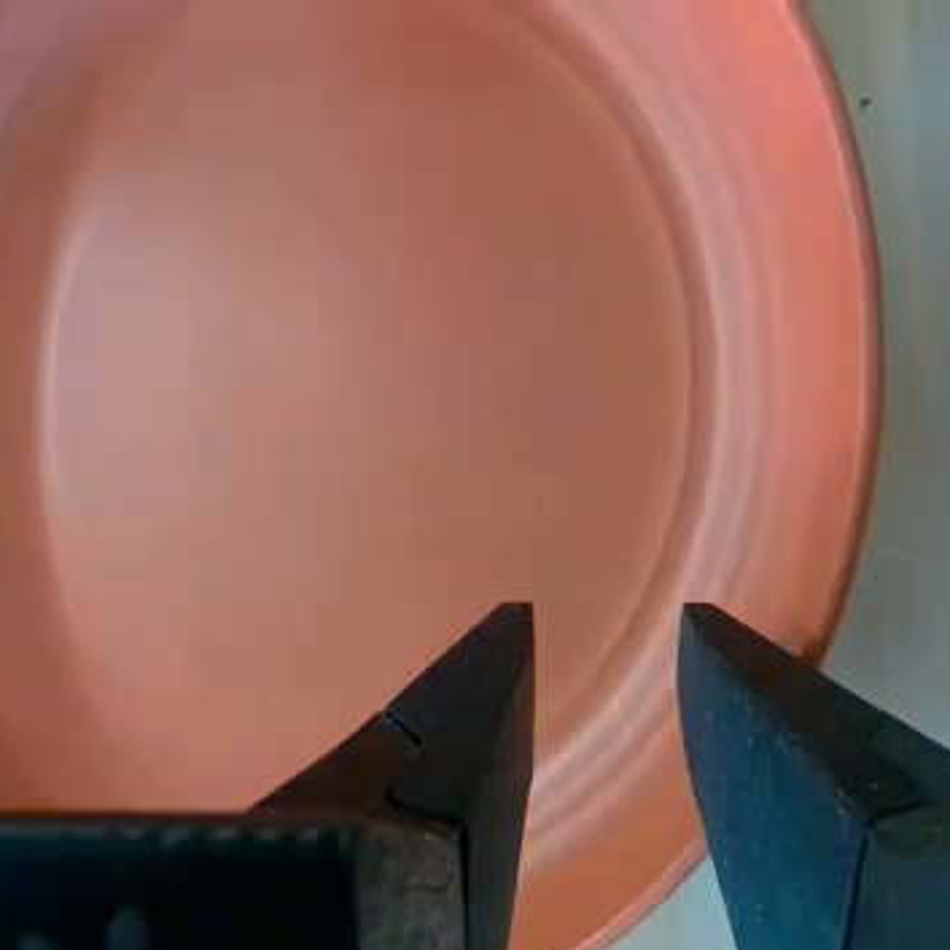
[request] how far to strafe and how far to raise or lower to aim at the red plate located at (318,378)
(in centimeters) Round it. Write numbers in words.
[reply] five centimetres left; two centimetres up
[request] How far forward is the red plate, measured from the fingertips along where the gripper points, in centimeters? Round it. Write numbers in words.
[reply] six centimetres
